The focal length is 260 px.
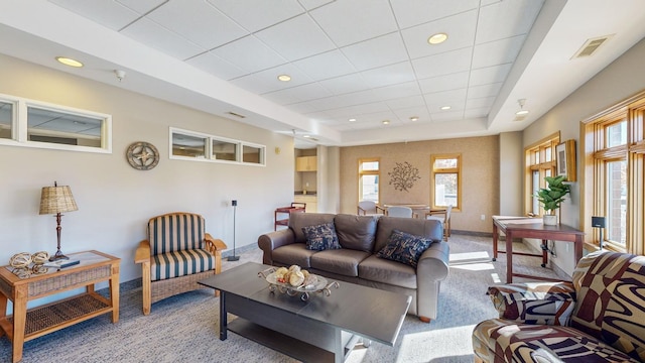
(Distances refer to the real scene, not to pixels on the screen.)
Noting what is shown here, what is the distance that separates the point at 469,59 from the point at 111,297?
4379mm

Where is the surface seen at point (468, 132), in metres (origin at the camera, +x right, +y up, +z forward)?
(3.17, 1.06, 5.68)

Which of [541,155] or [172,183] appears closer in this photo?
[172,183]

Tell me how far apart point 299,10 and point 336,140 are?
4.73 meters

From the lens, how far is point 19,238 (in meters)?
2.47

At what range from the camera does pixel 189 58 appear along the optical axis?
2.93m

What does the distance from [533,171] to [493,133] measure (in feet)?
3.78

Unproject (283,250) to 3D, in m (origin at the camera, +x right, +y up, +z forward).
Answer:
(-0.48, -0.85, 3.23)

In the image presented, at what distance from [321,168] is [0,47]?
6.31 metres

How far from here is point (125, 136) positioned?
322cm

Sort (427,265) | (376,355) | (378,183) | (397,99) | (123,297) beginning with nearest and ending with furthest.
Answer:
(376,355)
(427,265)
(123,297)
(397,99)
(378,183)

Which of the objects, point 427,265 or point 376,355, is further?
point 427,265

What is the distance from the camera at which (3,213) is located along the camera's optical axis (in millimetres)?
2385

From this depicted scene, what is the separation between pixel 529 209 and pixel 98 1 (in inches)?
275

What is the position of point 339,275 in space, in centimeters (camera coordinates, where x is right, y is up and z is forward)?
(18, -104, 287)

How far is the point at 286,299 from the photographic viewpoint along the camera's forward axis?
1.93m

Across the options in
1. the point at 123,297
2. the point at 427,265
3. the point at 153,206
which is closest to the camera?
the point at 427,265

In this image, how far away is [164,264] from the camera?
2.73 meters

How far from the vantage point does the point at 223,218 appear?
4555 mm

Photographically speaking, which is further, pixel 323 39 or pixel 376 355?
pixel 323 39

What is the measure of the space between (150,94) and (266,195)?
2.79 m

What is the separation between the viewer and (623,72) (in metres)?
2.28

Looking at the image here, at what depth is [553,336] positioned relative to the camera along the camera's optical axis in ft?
4.74
